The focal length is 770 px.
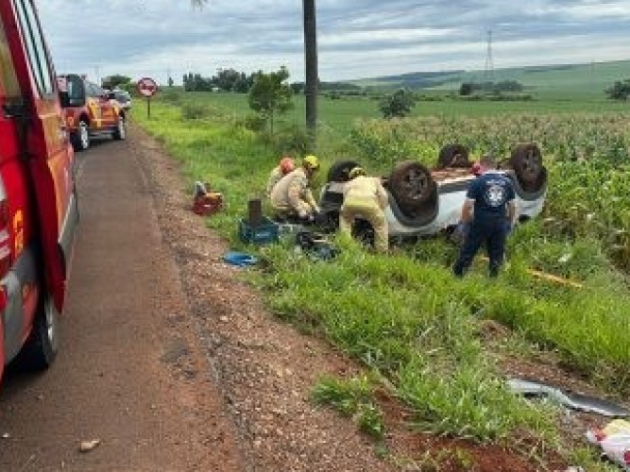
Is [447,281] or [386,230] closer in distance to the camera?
[447,281]

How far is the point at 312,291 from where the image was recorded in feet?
21.3

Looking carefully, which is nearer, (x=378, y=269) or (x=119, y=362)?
(x=119, y=362)

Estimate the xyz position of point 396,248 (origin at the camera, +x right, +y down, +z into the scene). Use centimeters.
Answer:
(102, 16, 971)

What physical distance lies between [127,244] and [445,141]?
1549cm

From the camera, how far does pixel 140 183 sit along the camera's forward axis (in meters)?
13.3

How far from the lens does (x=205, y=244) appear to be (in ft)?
29.0

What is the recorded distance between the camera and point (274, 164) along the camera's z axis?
1564 cm

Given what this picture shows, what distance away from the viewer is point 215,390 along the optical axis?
4.66m

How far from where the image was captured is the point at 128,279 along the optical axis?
7.27m

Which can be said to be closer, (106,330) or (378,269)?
(106,330)

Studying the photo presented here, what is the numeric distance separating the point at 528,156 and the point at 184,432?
8.32 metres

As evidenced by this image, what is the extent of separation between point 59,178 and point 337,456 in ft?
8.53

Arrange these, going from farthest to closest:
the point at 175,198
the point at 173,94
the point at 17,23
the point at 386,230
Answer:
the point at 173,94 > the point at 175,198 > the point at 386,230 > the point at 17,23

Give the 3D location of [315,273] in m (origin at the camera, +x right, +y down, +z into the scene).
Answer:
(0.01, 0.34, 7.00)

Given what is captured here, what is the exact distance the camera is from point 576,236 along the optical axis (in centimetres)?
1102

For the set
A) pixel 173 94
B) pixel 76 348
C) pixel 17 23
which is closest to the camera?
pixel 17 23

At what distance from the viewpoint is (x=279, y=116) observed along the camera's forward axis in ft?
64.9

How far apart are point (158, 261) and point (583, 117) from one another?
40362mm

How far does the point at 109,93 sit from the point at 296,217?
39.0ft

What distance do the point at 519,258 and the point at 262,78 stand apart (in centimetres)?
1103

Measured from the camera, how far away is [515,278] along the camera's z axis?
28.6 feet

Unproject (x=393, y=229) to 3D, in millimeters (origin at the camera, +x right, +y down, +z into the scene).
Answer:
(980, -77, 9637)
